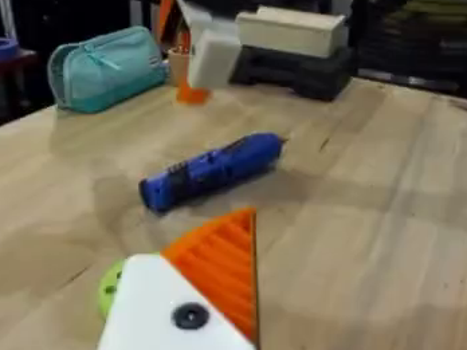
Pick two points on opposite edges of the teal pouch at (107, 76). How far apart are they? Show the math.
Physical size: about 10.8 cm
Edge pixels: (97, 37), (114, 104)
Size in pixels = sqrt((114 - 97)^2 + (104 - 37)^2) = 69 px
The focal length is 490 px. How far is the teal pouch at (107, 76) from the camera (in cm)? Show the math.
Depth = focal length * physical size / size in pixels = 490 * 10.8 / 69 = 76.7 cm
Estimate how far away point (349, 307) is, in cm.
43.4
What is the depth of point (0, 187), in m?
0.570
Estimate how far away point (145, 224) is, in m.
0.524
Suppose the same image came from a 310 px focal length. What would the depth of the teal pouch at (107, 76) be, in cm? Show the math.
Depth = focal length * physical size / size in pixels = 310 * 10.8 / 69 = 48.5 cm
